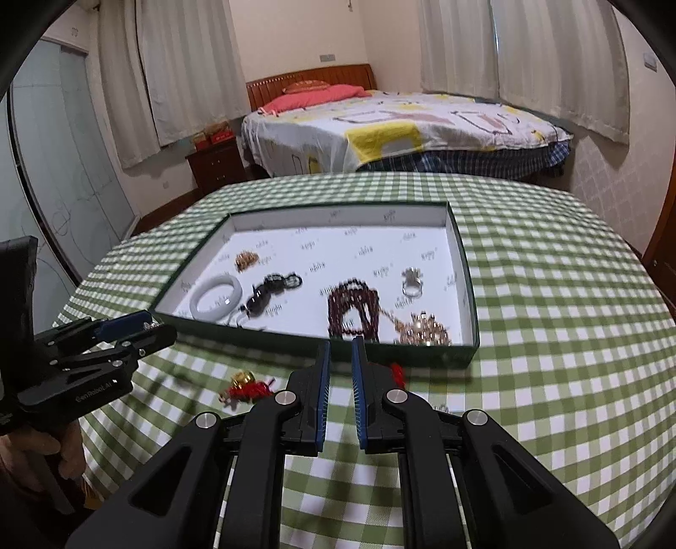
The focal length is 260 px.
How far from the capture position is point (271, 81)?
72.35 inches

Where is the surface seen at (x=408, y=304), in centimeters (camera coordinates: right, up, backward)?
(6.2, -2.0, -23.3)

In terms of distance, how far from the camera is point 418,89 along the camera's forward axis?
70.07 inches

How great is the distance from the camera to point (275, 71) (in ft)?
5.99

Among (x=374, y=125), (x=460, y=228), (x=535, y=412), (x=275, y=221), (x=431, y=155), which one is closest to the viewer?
(x=535, y=412)

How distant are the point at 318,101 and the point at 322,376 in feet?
7.22

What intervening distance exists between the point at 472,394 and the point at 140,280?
491mm

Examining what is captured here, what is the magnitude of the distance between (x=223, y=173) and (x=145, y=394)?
218.2 cm

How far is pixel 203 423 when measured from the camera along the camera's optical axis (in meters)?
0.06

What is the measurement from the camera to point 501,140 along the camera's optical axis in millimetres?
715

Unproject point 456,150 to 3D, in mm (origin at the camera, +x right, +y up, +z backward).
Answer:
(350, 403, -661)

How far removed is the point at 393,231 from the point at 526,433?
10.62 inches

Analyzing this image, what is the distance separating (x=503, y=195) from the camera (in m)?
0.40

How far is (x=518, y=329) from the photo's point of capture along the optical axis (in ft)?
0.62

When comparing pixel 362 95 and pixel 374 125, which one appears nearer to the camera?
pixel 374 125

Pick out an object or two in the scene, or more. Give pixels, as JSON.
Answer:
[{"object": "red tassel charm", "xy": [397, 374]}]

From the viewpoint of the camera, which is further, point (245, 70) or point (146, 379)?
point (245, 70)

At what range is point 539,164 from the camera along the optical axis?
878 mm
